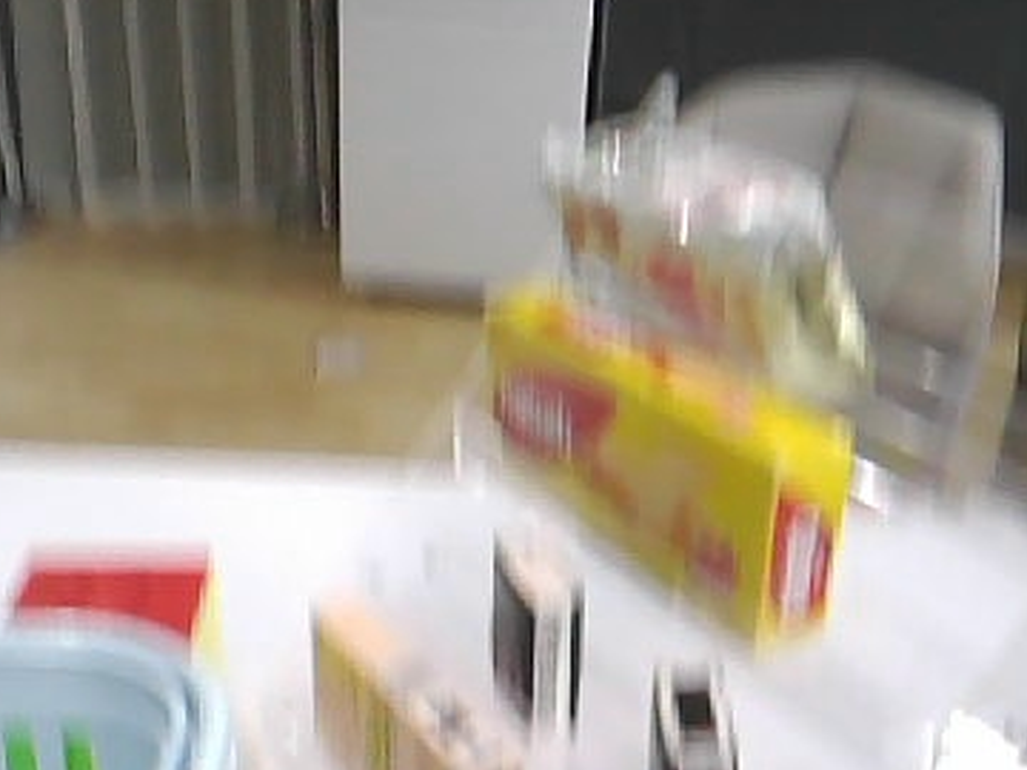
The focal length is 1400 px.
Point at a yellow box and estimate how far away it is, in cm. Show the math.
Position in the image: (694, 466)
Endpoints: (621, 542), (701, 363)
Size in pixels = √((701 − 621)² + (542 − 363)²) = 196 px
Physical size ≈ 8.2 cm
Distance = focal length × physical size ÷ size in pixels = 1400 × 8.2 ÷ 196 = 58.6 cm
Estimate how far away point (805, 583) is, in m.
0.532
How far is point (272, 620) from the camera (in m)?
0.809
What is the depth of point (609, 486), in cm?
58.7
